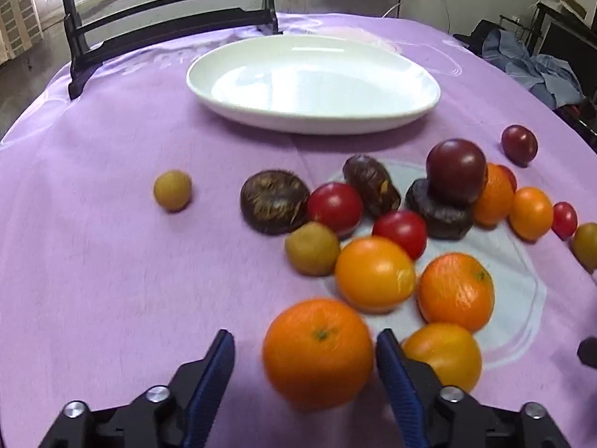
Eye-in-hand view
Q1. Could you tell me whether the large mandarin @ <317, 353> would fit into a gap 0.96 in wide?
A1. no

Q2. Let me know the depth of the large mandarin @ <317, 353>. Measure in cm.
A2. 10.1 cm

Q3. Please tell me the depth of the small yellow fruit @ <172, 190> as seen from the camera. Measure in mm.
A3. 168 mm

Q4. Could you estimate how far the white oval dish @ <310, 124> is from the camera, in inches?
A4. 7.6 in

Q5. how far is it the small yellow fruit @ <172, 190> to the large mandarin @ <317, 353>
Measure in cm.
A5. 13.3 cm

